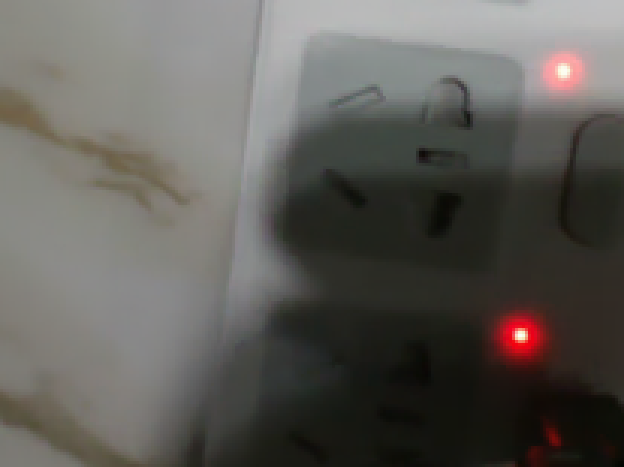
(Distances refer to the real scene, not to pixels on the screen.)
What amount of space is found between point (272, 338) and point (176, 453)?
46 millimetres

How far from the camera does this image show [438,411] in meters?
0.22

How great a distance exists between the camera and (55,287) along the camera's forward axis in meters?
0.24

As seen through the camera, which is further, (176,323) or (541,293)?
(176,323)

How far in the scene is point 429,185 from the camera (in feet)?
0.69

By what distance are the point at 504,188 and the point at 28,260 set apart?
0.09 meters

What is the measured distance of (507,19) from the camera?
20.3 centimetres

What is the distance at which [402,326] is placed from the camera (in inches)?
8.44

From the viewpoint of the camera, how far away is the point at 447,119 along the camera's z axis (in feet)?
0.68

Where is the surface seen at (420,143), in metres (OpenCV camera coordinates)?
(0.017, -0.014, 0.208)

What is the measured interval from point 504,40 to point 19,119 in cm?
8.8

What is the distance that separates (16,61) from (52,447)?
70 mm

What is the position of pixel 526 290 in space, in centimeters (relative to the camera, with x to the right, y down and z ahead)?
(3.3, 0.9, 21.2)

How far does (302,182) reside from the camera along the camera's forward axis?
0.21 m

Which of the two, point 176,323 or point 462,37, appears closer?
point 462,37

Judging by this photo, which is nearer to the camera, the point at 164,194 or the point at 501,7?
the point at 501,7

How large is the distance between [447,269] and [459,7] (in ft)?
0.13

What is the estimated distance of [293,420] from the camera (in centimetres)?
21.9

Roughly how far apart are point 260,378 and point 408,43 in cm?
5.8

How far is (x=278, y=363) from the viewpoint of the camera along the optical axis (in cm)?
21.7

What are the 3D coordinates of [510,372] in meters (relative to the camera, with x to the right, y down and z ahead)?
(0.031, 0.022, 0.215)
